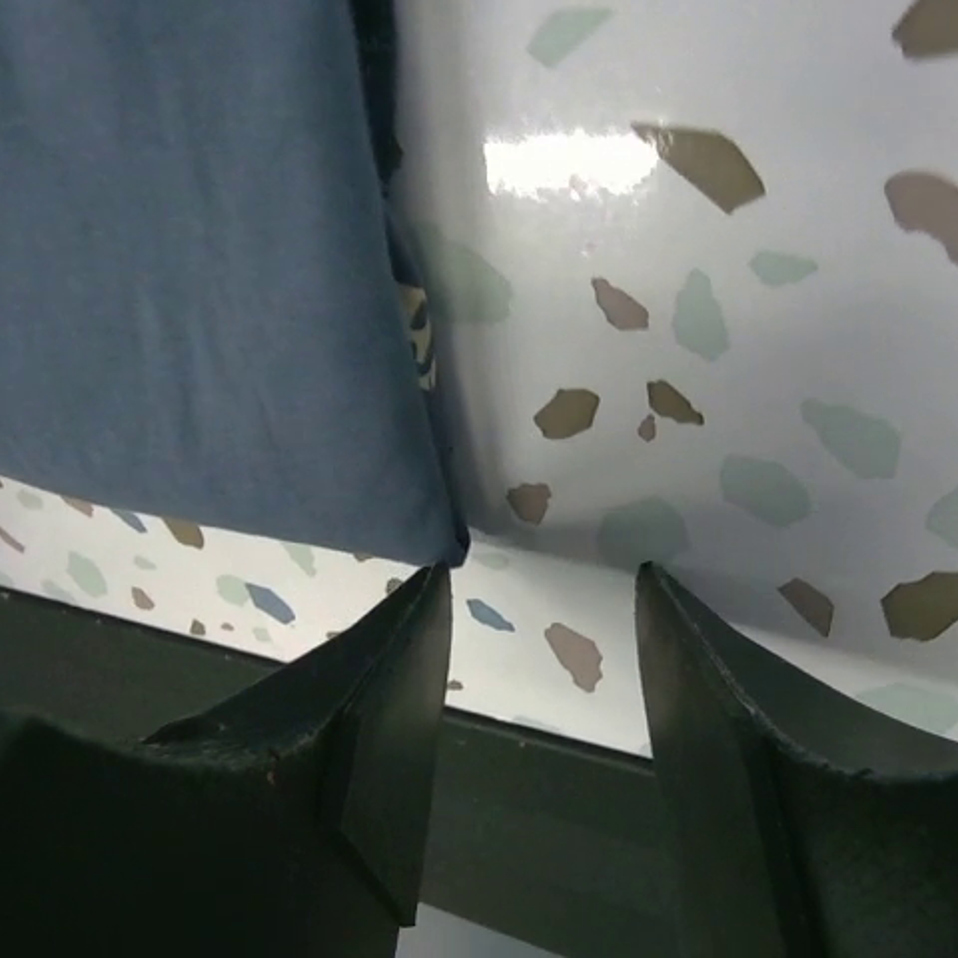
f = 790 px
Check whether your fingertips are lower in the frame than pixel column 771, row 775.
No.
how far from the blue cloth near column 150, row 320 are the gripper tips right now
89 mm, roughly.
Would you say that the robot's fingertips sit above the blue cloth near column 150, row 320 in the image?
No.
